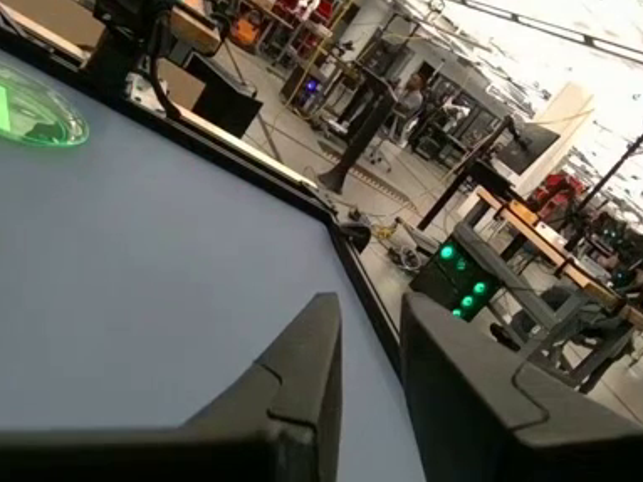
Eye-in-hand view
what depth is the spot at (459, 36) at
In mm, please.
around 5193 mm
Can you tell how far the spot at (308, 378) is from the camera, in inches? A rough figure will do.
around 3 in
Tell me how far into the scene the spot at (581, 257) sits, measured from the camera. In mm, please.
around 3312 mm
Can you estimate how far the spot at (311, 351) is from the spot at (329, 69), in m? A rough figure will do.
around 5.38 m
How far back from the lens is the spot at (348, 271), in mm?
around 768 mm
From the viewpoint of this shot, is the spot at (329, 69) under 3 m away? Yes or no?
no
